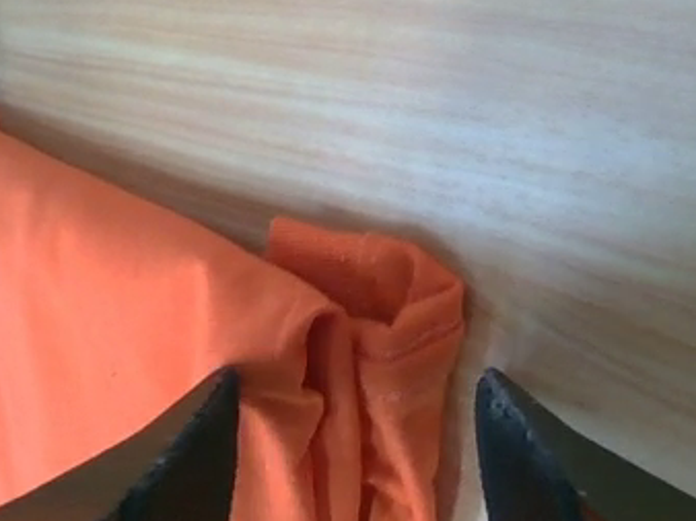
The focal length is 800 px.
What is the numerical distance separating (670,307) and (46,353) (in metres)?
0.156

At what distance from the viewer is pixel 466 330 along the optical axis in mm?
154

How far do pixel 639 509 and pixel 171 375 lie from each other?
0.114 metres

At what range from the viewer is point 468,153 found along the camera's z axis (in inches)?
5.69

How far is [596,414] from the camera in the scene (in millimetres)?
138

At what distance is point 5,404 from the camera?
243 millimetres

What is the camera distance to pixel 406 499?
0.157 meters

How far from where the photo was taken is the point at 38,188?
0.688 ft

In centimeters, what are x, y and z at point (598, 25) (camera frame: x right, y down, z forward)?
(3.9, -3.6, 12.3)

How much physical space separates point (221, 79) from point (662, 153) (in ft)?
0.344

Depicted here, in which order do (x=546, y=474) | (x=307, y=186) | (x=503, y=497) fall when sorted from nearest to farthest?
(x=546, y=474) < (x=503, y=497) < (x=307, y=186)

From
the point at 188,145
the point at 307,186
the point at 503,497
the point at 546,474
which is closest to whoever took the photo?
the point at 546,474

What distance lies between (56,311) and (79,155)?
0.197 ft

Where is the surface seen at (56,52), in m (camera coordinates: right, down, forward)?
(-0.085, -0.061, 0.235)

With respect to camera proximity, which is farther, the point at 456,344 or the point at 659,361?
the point at 456,344

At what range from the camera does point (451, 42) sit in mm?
142

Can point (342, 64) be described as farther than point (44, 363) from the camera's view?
No

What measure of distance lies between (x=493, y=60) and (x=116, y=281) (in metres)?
0.096

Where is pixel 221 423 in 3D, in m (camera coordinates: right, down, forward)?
(-0.020, 0.026, 0.126)

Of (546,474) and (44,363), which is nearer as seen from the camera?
(546,474)

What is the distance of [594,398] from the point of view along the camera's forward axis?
0.138m

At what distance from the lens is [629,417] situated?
0.134 m

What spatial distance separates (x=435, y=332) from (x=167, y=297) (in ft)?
0.189
